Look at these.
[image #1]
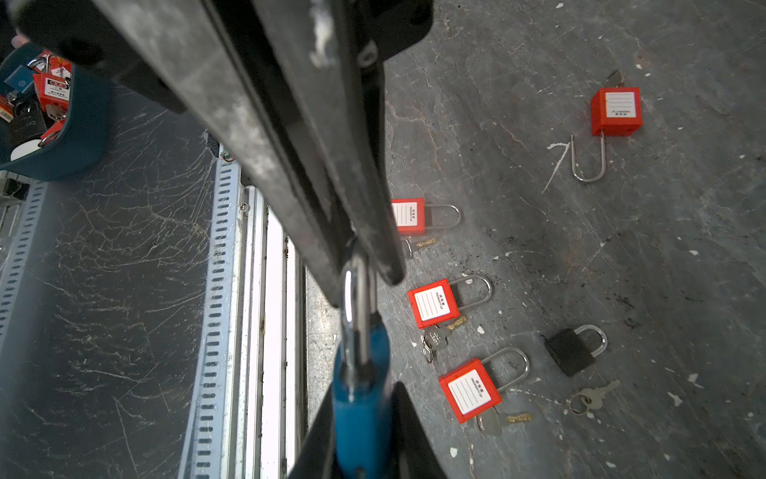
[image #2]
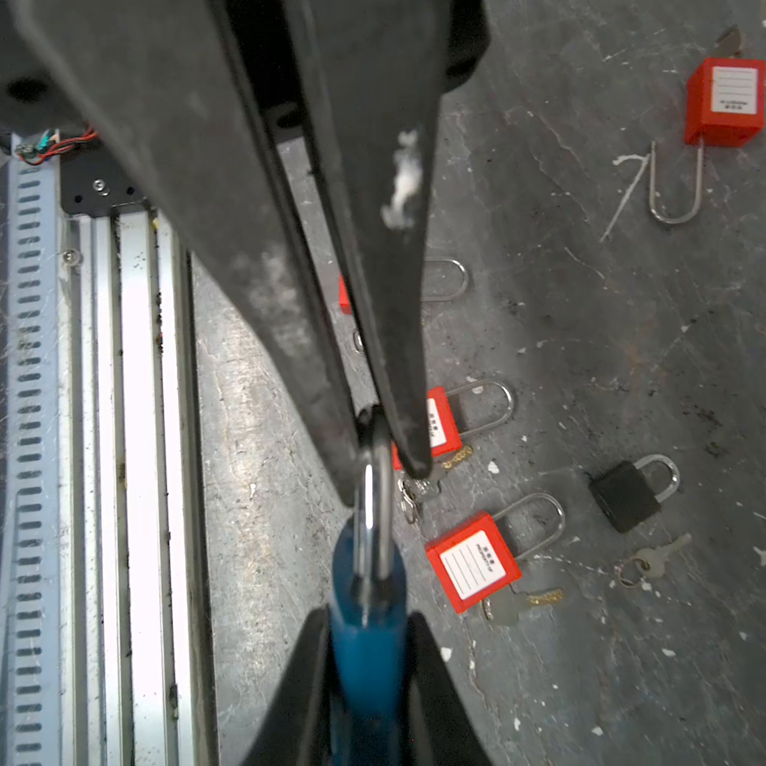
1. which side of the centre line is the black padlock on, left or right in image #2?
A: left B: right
B
